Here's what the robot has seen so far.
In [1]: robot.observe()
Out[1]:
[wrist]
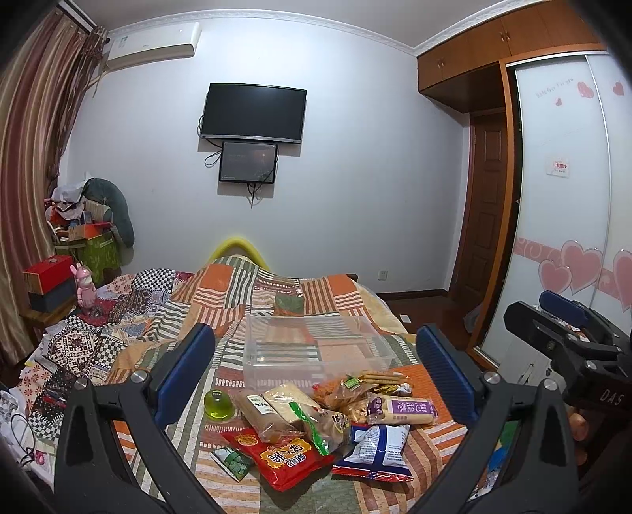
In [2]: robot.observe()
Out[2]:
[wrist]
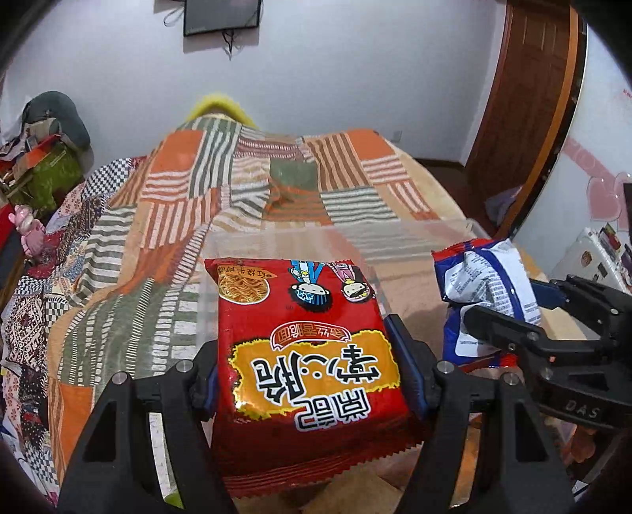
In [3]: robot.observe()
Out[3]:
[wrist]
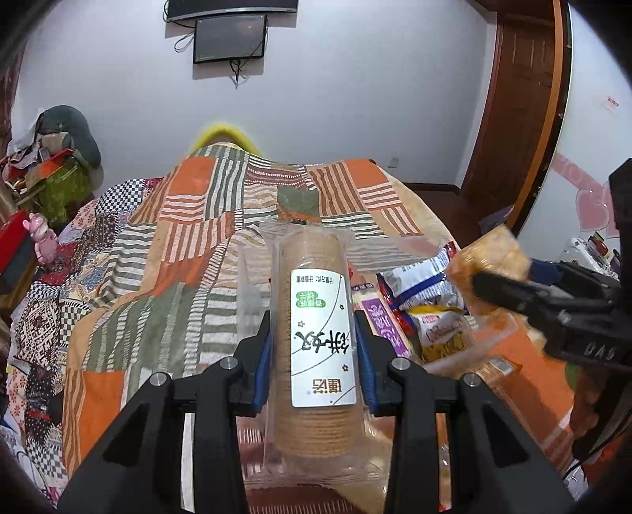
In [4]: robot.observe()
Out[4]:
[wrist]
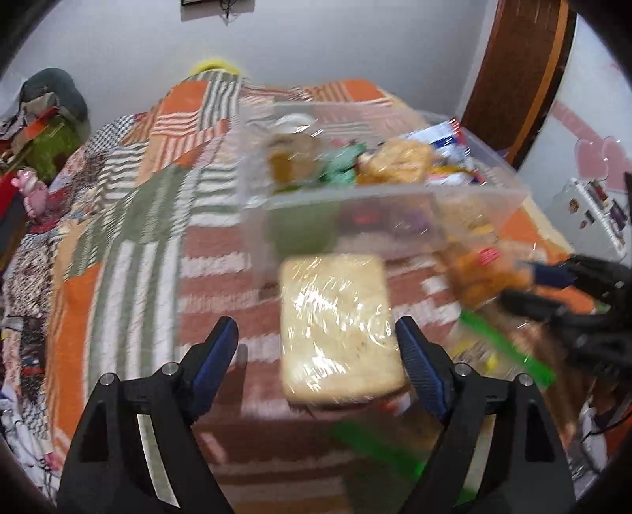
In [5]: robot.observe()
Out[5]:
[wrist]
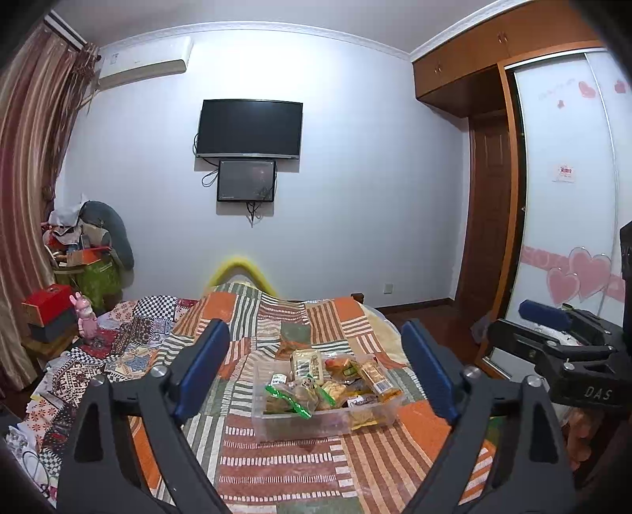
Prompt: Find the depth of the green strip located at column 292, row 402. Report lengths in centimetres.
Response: 30.9 centimeters.

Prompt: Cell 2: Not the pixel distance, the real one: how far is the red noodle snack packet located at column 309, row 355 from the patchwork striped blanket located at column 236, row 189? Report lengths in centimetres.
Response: 41.0 centimeters.

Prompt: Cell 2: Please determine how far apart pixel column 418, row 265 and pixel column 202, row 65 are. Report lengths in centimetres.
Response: 142.9 centimeters.

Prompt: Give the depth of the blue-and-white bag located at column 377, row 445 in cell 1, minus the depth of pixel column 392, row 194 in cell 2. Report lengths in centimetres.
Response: -29.2 centimeters.

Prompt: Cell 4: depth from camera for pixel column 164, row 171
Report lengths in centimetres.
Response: 23.2 centimeters.

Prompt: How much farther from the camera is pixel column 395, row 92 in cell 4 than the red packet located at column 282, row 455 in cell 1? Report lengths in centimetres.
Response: 133.0 centimeters.

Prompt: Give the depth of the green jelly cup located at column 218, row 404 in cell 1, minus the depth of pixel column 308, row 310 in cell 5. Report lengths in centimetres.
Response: -70.7 centimeters.

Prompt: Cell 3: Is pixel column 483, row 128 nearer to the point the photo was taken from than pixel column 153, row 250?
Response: Nope.

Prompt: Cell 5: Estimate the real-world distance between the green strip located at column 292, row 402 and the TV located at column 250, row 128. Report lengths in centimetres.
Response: 165.2 centimeters.

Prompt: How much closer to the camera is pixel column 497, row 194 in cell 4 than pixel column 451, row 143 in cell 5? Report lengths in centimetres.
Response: 184.2 centimeters.

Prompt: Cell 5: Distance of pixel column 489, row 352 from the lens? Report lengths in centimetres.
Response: 121.0 centimeters.

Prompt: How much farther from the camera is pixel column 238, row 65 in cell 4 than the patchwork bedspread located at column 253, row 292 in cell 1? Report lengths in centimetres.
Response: 20.9 centimeters.

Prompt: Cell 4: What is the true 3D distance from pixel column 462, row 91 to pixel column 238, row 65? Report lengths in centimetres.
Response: 195.5 centimeters.

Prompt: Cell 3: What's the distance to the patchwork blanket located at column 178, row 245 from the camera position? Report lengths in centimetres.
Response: 47.1 centimeters.

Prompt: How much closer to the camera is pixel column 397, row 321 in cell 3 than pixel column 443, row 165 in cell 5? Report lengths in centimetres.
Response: 177.6 centimeters.

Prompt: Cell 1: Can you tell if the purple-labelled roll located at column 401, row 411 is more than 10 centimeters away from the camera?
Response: Yep.

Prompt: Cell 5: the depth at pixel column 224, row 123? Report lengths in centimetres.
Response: 141.6 centimeters.

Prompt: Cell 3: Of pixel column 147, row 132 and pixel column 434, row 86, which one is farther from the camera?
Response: Pixel column 434, row 86.

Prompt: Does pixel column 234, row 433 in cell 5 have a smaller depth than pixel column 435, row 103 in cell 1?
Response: Yep.

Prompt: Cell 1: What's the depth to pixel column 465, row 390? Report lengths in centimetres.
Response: 6.4 centimeters.

